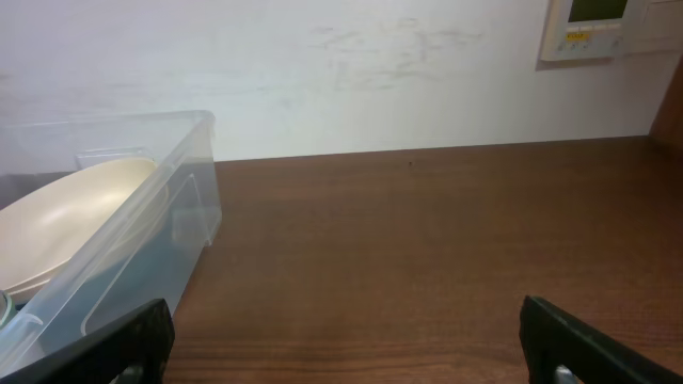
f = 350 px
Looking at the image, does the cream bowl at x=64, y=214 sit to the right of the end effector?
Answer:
Nope.
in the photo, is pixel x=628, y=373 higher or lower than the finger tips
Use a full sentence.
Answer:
Pixel x=628, y=373 is lower in the photo.
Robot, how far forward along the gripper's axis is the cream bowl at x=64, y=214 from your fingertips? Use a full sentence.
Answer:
The axial distance from the jaws to the cream bowl at x=64, y=214 is 0.284 m.
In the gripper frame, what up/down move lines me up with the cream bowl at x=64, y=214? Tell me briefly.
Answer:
Move the gripper 0.123 m down.
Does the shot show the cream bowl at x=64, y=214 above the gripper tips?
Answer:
Yep.
